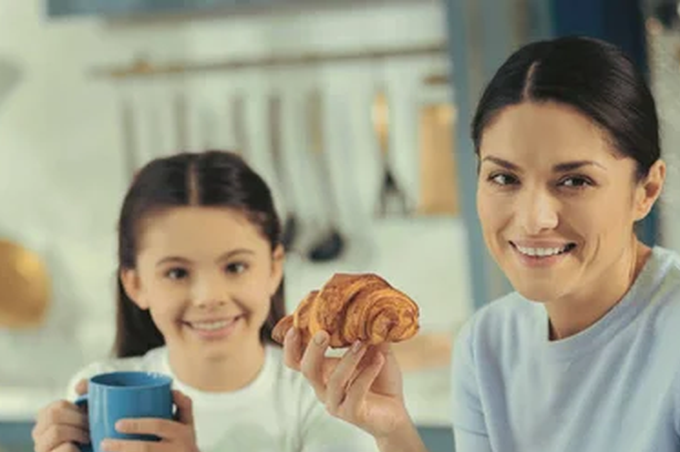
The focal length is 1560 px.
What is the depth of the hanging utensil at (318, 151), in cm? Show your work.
Endpoints: (321, 93), (323, 263)
Actual size ≈ 39.0 cm
Size in pixels = √((323 - 321)² + (263 - 93)²) = 170 px
Distance from the camera = focal length × actual size / size in pixels = 1560 × 39.0 / 170 = 357.9 cm
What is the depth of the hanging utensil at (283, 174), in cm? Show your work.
Endpoints: (270, 93), (293, 248)
Actual size ≈ 36.0 cm
Size in pixels = √((293 - 270)² + (248 - 93)²) = 157 px
Distance from the camera = focal length × actual size / size in pixels = 1560 × 36.0 / 157 = 357.7 cm
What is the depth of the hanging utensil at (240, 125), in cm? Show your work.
Endpoints: (237, 94), (242, 156)
Actual size ≈ 14.6 cm
Size in pixels = √((242 - 237)² + (156 - 94)²) = 62 px
Distance from the camera = focal length × actual size / size in pixels = 1560 × 14.6 / 62 = 367.4 cm
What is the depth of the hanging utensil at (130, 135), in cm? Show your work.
Endpoints: (125, 99), (133, 178)
Actual size ≈ 19.2 cm
Size in pixels = √((133 - 125)² + (178 - 99)²) = 79 px
Distance from the camera = focal length × actual size / size in pixels = 1560 × 19.2 / 79 = 379.1 cm
